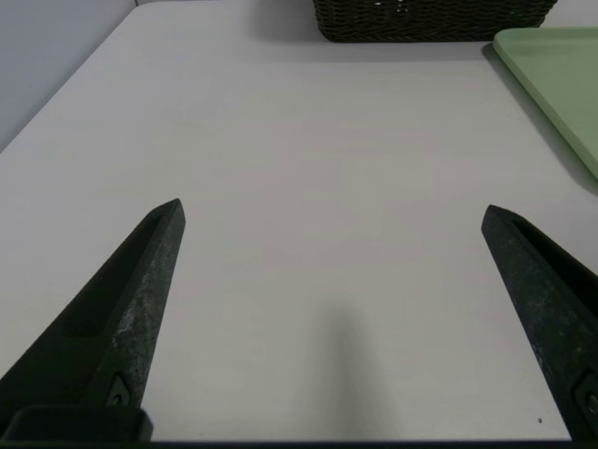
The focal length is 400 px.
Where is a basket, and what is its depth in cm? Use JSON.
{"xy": [355, 20], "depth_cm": 41.4}
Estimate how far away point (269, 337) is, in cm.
19.9
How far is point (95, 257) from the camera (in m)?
0.24
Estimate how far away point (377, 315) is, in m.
0.20
